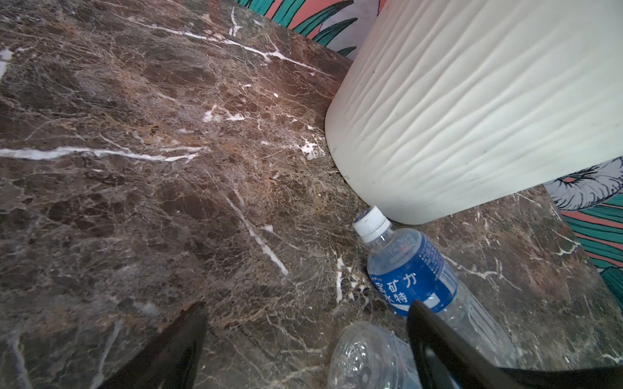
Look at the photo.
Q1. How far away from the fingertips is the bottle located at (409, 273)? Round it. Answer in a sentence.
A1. That's about 12 cm.

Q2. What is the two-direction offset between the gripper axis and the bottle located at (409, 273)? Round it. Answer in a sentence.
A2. It's 9 cm to the right and 5 cm down in the gripper's frame.

